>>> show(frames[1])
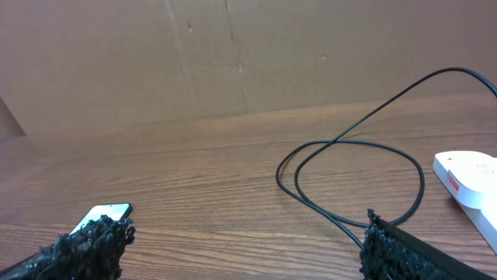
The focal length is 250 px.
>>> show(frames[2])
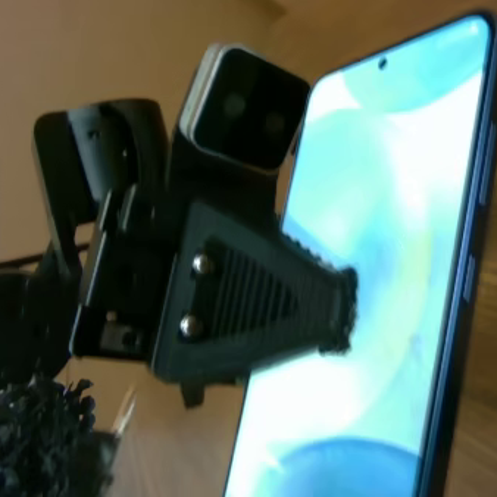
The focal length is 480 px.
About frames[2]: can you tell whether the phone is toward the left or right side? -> right
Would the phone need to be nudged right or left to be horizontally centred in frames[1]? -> right
